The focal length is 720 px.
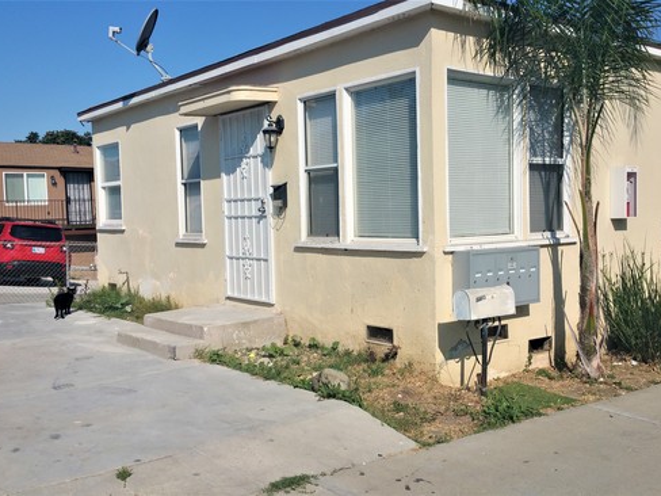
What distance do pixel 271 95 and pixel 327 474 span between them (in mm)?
5215

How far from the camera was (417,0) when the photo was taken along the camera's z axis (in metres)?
6.60

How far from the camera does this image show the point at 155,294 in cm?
1181

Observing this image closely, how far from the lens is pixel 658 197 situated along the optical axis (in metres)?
9.16

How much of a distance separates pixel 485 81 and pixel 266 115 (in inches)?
115

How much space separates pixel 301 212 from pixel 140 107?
4851 millimetres

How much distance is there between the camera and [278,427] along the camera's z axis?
18.7 feet

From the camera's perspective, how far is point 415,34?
6862 millimetres

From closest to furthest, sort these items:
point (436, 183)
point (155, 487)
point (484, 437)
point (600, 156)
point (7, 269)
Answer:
point (155, 487), point (484, 437), point (436, 183), point (600, 156), point (7, 269)

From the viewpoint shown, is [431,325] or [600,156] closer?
[431,325]

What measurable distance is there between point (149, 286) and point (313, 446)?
728cm

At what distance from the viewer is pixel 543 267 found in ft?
25.5

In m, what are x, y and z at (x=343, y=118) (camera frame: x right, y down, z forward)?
(0.14, -1.40, 7.77)

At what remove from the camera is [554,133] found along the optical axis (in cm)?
797

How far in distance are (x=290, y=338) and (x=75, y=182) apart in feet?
79.7

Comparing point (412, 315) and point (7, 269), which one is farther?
point (7, 269)

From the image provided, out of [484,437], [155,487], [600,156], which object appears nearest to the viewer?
[155,487]

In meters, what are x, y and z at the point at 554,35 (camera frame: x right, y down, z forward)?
(2.16, -2.04, 6.85)

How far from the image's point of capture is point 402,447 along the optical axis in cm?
540

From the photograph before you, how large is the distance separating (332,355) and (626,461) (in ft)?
11.6

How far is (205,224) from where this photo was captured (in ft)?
34.6

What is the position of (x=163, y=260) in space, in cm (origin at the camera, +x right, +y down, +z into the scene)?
(-267, 21, 1158)
